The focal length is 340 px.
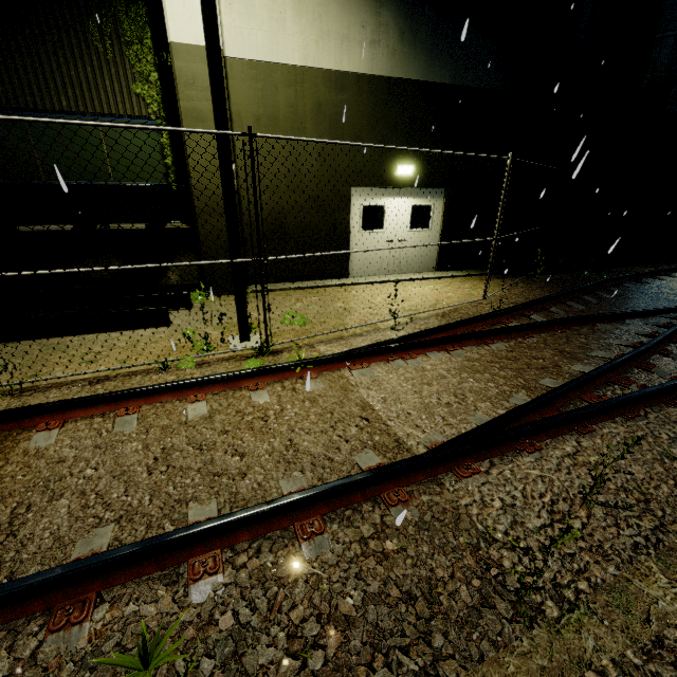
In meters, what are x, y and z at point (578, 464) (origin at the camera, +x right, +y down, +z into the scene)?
(2.20, 1.16, 3.11)

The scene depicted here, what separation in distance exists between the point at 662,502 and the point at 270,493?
10.7 feet

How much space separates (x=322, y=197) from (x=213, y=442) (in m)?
7.43

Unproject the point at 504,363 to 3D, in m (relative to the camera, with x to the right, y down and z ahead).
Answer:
(2.41, 0.36, 4.94)

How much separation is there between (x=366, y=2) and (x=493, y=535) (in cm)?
1046

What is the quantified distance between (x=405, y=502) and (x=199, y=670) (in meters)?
1.60

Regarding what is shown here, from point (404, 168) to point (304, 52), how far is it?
139 inches

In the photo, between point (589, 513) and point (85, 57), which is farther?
point (85, 57)

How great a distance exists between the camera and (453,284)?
392 inches

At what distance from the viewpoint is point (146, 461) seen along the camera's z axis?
3084mm

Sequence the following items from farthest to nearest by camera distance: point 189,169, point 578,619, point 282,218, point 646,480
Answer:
point 282,218
point 189,169
point 646,480
point 578,619

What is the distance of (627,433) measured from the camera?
3.51 meters

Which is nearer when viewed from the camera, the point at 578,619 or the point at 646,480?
the point at 578,619

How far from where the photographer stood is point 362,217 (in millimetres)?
9633

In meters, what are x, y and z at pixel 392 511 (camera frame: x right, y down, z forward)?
(0.42, 1.33, 2.60)

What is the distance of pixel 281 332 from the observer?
21.0ft

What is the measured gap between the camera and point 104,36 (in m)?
7.76

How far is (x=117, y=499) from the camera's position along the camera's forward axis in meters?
2.71

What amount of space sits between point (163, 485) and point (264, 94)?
27.5 feet

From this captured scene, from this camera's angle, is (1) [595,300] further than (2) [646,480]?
Yes

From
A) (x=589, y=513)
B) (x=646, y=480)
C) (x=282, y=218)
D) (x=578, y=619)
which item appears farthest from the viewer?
(x=282, y=218)

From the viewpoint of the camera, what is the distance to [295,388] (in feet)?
14.0

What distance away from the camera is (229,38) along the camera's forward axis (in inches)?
282
